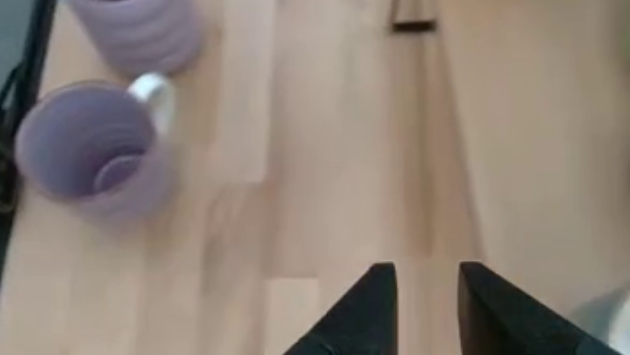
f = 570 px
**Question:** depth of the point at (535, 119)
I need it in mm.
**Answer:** 347mm.

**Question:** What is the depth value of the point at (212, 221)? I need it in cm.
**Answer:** 47.5cm from the camera.

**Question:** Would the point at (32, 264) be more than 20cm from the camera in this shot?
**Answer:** Yes

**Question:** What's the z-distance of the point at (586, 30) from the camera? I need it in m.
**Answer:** Maybe 0.369m.

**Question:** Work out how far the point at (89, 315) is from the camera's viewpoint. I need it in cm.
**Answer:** Roughly 45.0cm.

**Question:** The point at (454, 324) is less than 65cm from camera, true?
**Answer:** Yes

